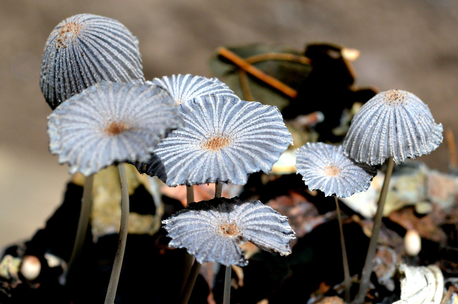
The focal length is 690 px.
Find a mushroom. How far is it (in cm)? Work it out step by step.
Pixel: (393, 142)
Opposite edges: (355, 302), (402, 91)
Apparent size = √((402 - 355)² + (302 - 91)²) = 216 px
Physical size ≈ 3.3 cm
Distance from the camera = focal length · physical size / apparent size = 690 · 3.3 / 216 = 10.5 cm
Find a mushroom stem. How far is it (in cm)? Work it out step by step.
Pixel: (81, 225)
Opposite edges: (68, 281), (91, 174)
Apparent size = √((91 - 68)² + (281 - 174)²) = 109 px
Physical size ≈ 2.0 cm
Distance from the camera = focal length · physical size / apparent size = 690 · 2.0 / 109 = 12.7 cm
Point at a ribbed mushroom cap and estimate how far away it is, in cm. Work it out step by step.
Pixel: (220, 143)
Opposite edges: (136, 165), (283, 124)
Apparent size = √((283 - 136)² + (165 - 124)²) = 153 px
Physical size ≈ 2.1 cm
Distance from the camera = focal length · physical size / apparent size = 690 · 2.1 / 153 = 9.5 cm
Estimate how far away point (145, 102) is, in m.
0.090
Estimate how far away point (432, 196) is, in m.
0.141
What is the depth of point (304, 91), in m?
0.161
